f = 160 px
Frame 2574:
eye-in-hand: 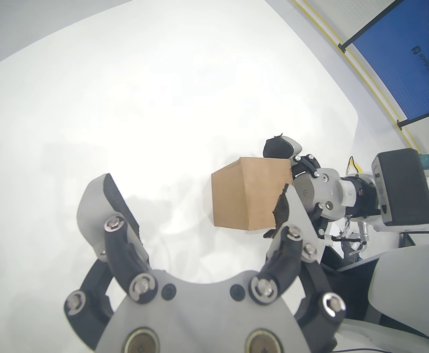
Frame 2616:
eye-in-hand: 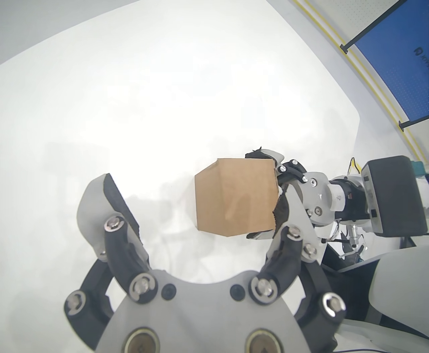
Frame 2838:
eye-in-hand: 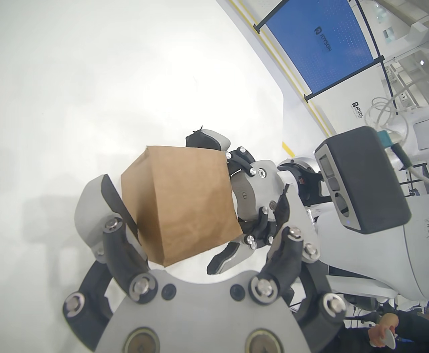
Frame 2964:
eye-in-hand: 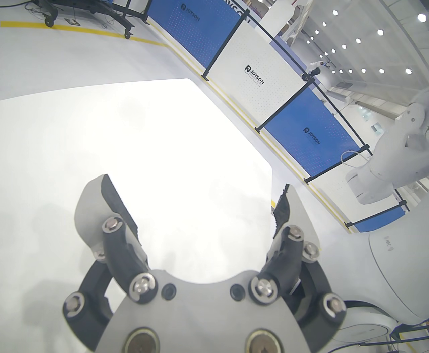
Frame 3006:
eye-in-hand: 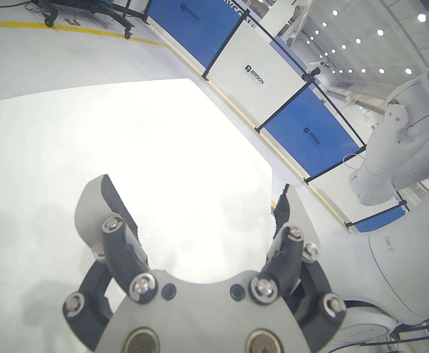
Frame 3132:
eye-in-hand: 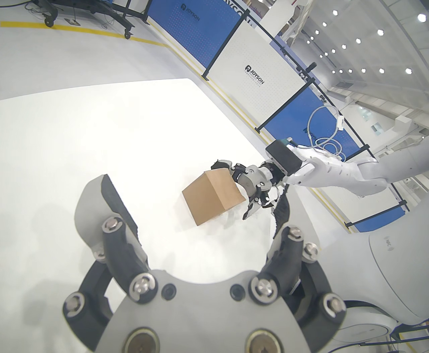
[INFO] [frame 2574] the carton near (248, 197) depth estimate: 6.9 inches
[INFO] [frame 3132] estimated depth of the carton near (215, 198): 11.2 inches
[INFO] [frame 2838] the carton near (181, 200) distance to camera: 4.3 inches
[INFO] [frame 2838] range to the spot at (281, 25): 82.4 inches
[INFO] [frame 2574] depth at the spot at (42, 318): 5.5 inches
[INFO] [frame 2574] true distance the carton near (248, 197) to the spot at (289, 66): 16.7 inches
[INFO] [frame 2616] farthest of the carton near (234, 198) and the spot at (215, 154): the spot at (215, 154)
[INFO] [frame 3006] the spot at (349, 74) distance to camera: 190.6 inches
